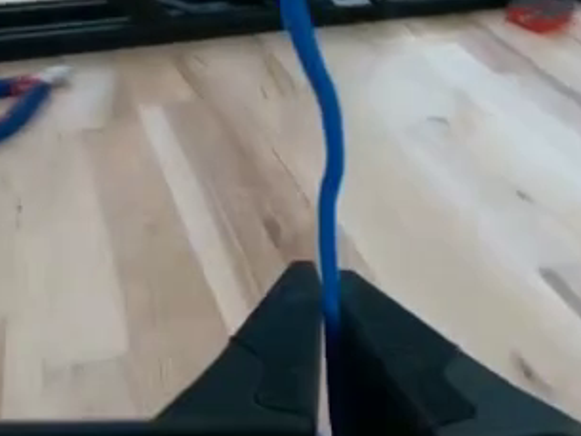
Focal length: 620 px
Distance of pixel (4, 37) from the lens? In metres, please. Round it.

0.47

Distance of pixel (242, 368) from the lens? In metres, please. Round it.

0.07

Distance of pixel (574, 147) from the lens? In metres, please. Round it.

0.45

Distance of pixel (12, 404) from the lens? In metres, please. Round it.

0.26

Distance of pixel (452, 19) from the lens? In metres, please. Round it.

0.61

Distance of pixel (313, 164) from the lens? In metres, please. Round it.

0.41

